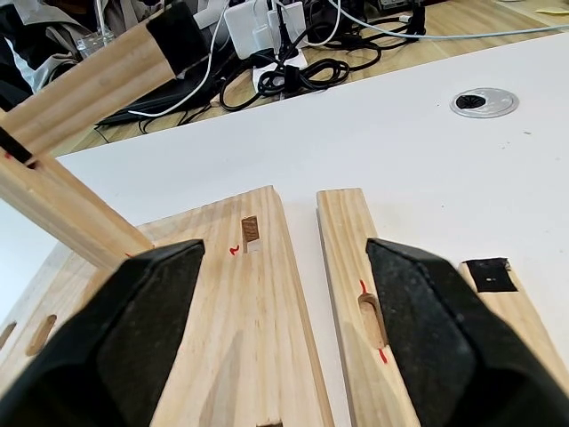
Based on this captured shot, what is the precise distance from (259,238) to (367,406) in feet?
0.400

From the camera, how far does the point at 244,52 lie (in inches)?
19.97

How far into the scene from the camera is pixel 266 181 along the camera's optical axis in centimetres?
28.1

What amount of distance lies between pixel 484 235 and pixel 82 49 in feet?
2.934

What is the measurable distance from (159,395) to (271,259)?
0.380ft

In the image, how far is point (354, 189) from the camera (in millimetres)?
210

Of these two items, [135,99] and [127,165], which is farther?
[127,165]

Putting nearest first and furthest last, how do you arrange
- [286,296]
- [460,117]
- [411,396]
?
[411,396] < [286,296] < [460,117]

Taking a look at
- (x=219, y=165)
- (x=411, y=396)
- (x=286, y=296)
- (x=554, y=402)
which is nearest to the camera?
(x=554, y=402)

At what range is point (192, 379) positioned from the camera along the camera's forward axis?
14.6cm

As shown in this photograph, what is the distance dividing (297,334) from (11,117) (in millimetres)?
184

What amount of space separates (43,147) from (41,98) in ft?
0.084

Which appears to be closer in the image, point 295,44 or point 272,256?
point 272,256

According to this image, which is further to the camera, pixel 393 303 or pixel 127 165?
pixel 127 165

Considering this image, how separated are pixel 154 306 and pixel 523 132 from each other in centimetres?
30.6

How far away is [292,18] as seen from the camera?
0.445 meters

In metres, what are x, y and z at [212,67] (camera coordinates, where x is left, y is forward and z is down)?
(0.139, 0.531, -0.320)

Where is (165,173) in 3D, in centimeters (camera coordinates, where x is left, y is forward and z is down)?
(15.3, 34.9, -7.3)

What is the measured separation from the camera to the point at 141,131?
48.7 cm

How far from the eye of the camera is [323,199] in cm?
21.0

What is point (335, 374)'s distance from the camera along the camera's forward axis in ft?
0.496

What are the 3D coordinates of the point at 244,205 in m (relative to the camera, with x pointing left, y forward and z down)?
(0.034, 0.227, -0.021)

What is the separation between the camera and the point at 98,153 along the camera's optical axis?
0.457 meters
